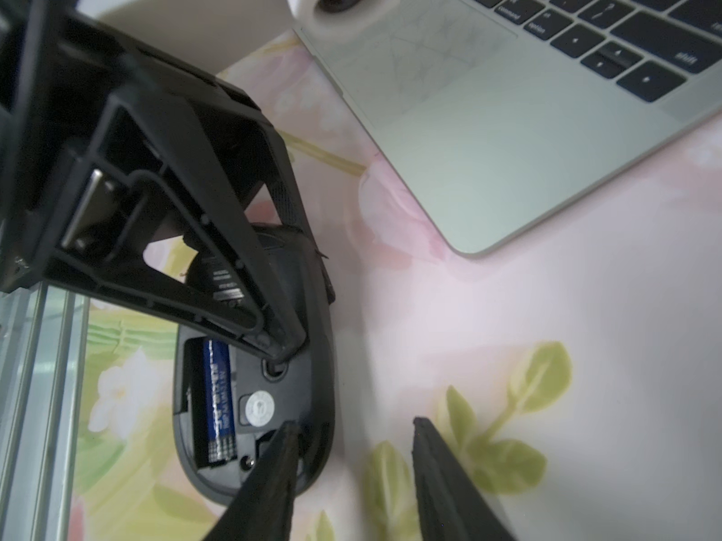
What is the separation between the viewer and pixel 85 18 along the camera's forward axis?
2.92 inches

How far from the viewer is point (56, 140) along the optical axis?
77 mm

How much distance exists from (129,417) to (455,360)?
0.166 m

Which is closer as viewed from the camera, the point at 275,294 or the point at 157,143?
the point at 157,143

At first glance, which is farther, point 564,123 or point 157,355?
point 157,355

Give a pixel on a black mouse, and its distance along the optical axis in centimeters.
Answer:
(312, 389), 10.3 centimeters

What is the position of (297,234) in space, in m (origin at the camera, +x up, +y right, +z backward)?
(0.014, -0.027, -0.125)

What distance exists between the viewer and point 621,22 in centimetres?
14.1

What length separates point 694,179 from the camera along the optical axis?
0.115m

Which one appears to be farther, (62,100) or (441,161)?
(441,161)

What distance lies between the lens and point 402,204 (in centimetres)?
15.2

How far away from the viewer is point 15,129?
6.9 cm

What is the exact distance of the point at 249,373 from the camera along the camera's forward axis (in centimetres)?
10.8

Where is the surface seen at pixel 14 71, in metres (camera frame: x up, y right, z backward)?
(0.042, -0.078, -0.065)

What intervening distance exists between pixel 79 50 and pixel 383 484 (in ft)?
0.494

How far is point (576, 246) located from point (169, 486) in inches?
7.73

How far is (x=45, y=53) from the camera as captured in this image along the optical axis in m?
0.066

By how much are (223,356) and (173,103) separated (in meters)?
0.080
